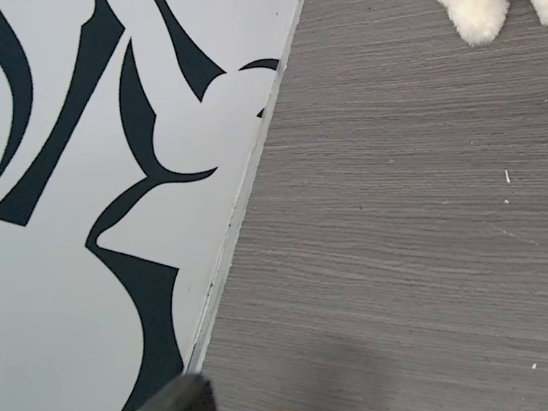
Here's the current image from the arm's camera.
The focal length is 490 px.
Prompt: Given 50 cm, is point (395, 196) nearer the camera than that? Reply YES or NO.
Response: YES

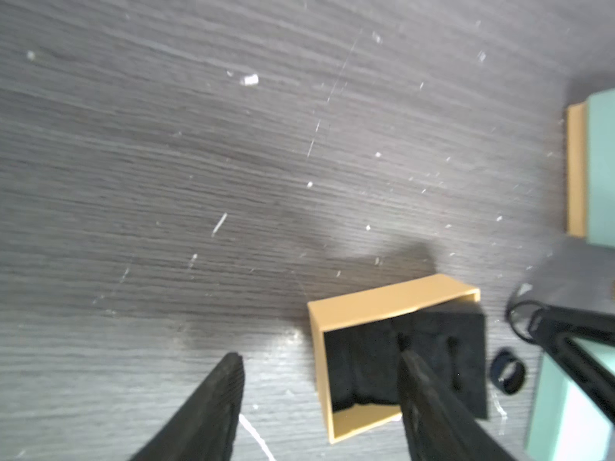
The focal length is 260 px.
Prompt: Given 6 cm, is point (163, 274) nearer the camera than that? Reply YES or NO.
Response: NO

